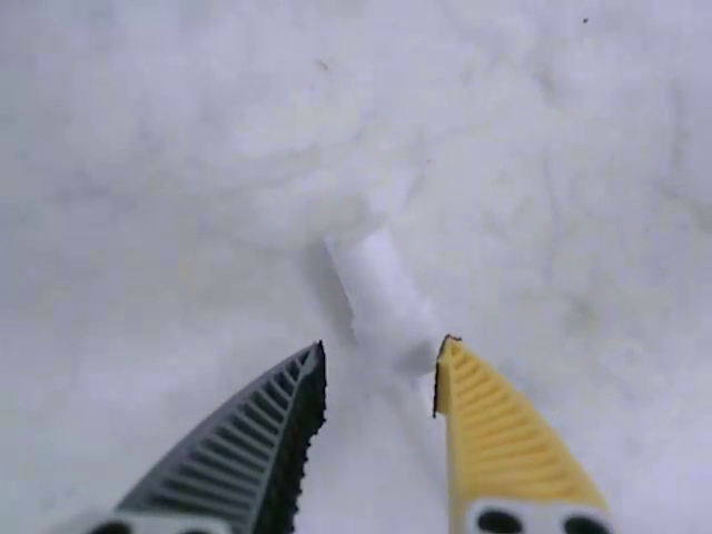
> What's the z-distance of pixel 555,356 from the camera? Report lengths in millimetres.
162 mm or so.
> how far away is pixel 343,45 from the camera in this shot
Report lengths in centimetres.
14.0 cm or so.
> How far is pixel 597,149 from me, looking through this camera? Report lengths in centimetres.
It's roughly 14.6 cm from the lens.
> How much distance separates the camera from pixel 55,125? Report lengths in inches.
Its depth is about 5.7 in.
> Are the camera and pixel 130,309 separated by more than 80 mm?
Yep.
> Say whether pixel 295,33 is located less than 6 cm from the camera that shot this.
Nope.
